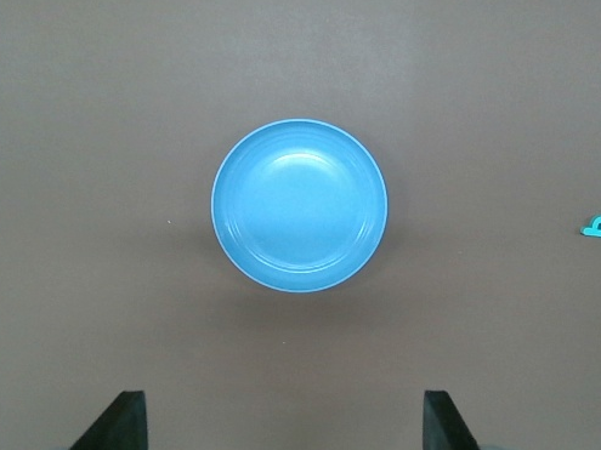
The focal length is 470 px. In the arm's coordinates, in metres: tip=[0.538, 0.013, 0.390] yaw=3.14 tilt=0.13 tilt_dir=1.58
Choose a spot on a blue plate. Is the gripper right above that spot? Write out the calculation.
Blue plate: at (300, 194)
Going straight down, the gripper lands at: (306, 203)
Error right in the image ~ -0.006 m
Error up in the image ~ 0.011 m
Image right, in the arm's axes = (cos(yaw), sin(yaw)) = (cos(3.14), sin(3.14)) = (-1.000, 0.002)
Image up, in the arm's axes = (-sin(yaw), cos(yaw)) = (-0.002, -1.000)
Move = error right * image right + error up * image up = -0.006 * (-1.000, 0.002) + 0.011 * (-0.002, -1.000) = (0.006, -0.011) m
New position = tip + move = (0.538, 0.013) + (0.006, -0.011) = (0.544, 0.002) m
Length of the move = sqrt(0.006**2 + (-0.011)**2) = 0.013 m
Lined up (within 0.02 m)? 0.013 < 0.02, so yes
